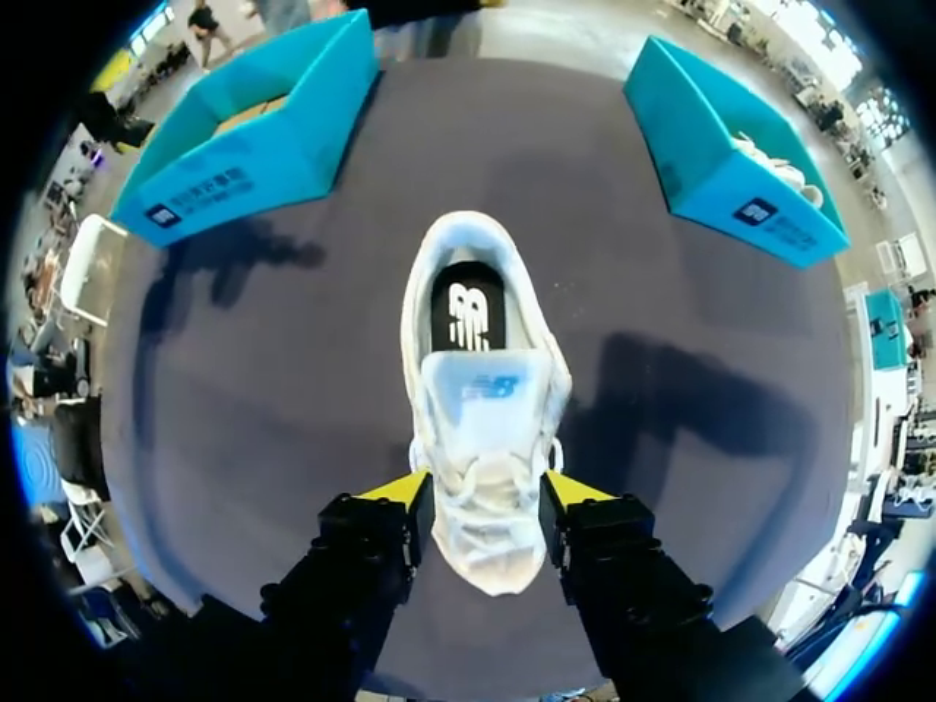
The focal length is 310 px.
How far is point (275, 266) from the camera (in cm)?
26.6
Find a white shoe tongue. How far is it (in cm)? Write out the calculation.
Location: (486, 395)
Endpoints: (432, 407), (543, 405)
Size in pixels = sqrt((543 - 432)^2 + (407 - 405)^2) = 111 px
Actual size: about 5.6 cm
Distance from the camera = focal length * actual size / size in pixels = 310 * 5.6 / 111 = 15.6 cm
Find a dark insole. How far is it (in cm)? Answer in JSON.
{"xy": [470, 310], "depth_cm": 23.3}
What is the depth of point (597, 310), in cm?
28.2
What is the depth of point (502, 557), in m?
0.179
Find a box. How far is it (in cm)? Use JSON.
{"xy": [729, 193], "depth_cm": 23.4}
